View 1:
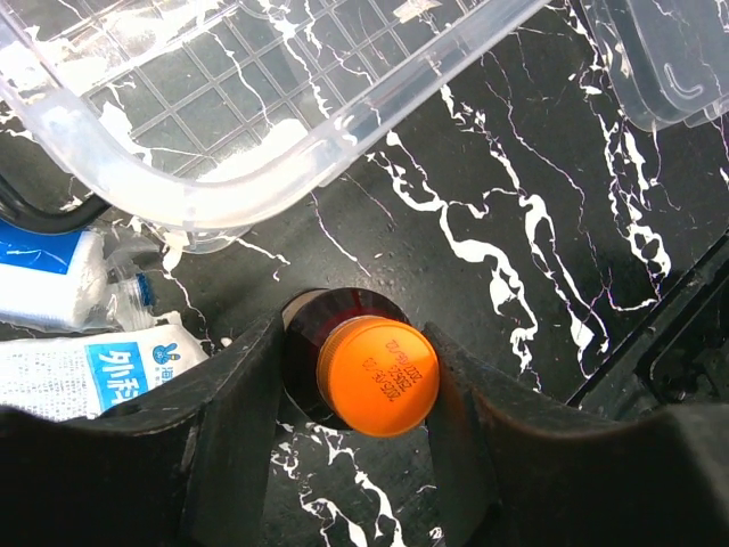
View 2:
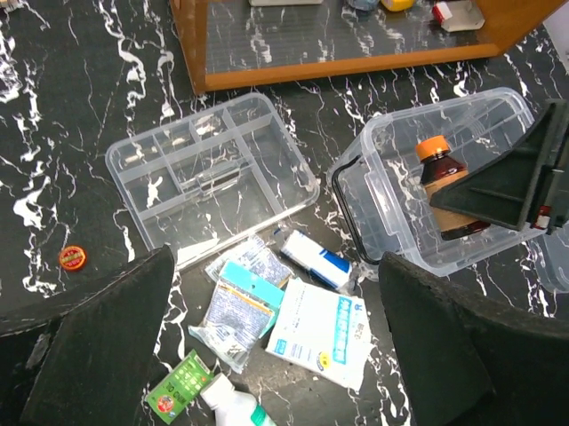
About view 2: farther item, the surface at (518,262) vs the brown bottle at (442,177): the surface at (518,262)
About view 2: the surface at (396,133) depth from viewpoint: 390 millimeters
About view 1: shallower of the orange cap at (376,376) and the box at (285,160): the box
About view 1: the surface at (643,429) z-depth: 39 millimeters
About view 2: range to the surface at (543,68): 591 millimeters
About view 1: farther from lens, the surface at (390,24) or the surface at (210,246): the surface at (390,24)
